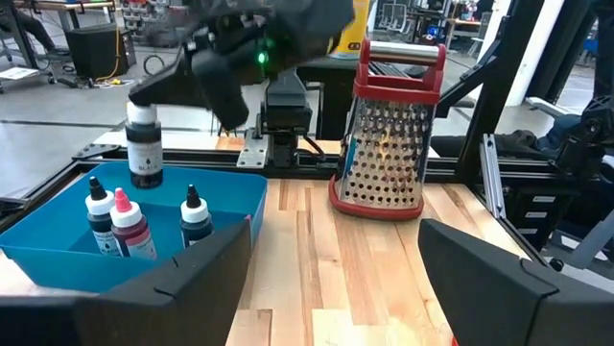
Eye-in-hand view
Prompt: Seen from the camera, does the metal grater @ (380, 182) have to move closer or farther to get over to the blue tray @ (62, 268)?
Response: Closer.

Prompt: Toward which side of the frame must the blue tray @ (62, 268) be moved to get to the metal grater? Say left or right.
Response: Right.

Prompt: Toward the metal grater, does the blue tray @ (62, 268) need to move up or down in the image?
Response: Up.

